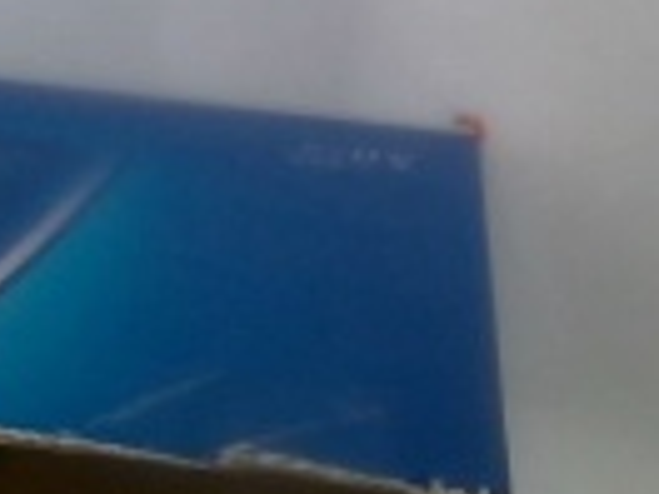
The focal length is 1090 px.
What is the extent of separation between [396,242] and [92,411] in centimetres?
9.1

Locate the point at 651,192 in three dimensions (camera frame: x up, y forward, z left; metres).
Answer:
(0.017, 0.324, -0.097)

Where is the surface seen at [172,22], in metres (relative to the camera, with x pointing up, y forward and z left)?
(0.066, 0.313, 0.046)

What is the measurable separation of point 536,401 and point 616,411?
1.04 inches

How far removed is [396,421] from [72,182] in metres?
0.114

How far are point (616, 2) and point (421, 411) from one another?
0.517 feet

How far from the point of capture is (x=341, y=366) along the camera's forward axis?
20.5cm

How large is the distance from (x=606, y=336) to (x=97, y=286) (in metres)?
0.185

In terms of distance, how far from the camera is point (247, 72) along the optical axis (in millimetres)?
318

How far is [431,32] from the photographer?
0.308m

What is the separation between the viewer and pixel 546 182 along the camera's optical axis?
326mm

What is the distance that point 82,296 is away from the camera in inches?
8.58

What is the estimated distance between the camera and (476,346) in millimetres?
215

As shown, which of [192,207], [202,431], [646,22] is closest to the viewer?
[202,431]

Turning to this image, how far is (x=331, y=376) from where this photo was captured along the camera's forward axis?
201 millimetres

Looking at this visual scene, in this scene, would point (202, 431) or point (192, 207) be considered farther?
point (192, 207)

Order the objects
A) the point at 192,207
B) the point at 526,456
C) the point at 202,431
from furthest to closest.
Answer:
the point at 526,456 > the point at 192,207 > the point at 202,431

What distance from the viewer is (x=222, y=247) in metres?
0.242

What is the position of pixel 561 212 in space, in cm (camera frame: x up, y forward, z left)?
(1.1, 33.0, -7.1)

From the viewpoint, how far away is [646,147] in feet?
1.043

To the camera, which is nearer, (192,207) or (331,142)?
(192,207)

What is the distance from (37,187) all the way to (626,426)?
209 millimetres

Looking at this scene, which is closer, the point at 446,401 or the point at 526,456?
the point at 446,401
